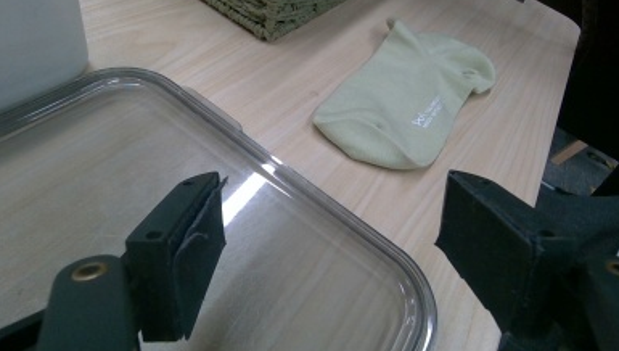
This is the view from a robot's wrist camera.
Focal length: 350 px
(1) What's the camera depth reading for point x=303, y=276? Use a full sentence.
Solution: Along the camera's viewing axis, point x=303, y=276 is 15.1 cm out.
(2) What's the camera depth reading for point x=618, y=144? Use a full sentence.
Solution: Along the camera's viewing axis, point x=618, y=144 is 124.9 cm out.
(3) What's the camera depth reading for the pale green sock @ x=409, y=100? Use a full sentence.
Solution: Along the camera's viewing axis, the pale green sock @ x=409, y=100 is 24.4 cm out.
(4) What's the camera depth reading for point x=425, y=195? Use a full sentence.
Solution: Along the camera's viewing axis, point x=425, y=195 is 19.9 cm out.
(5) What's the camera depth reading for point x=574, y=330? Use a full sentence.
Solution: Along the camera's viewing axis, point x=574, y=330 is 6.5 cm out.
